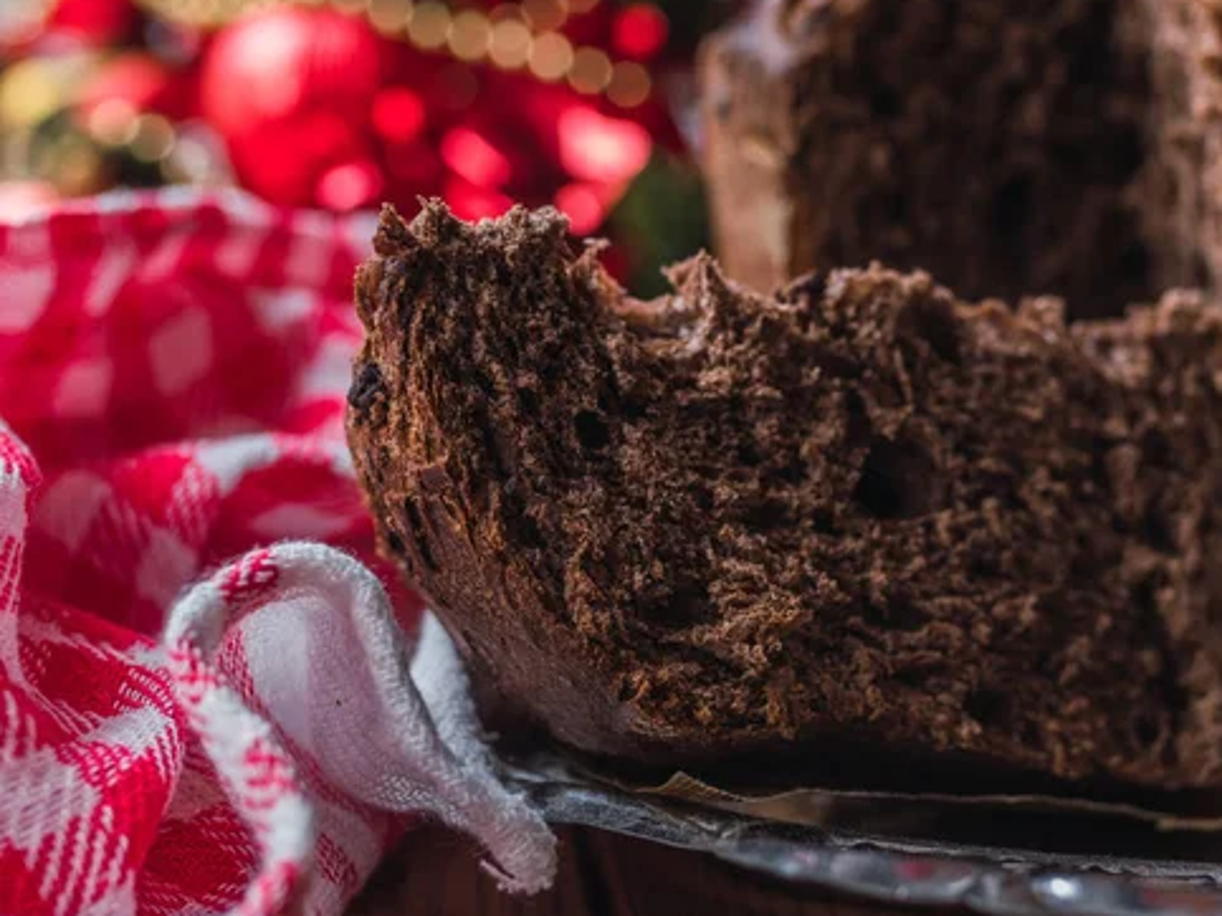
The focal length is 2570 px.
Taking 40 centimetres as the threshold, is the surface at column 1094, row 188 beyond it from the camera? yes
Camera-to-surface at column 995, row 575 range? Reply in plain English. About 55.2 centimetres.
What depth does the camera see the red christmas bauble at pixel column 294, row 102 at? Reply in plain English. I'd say 78.0 centimetres.
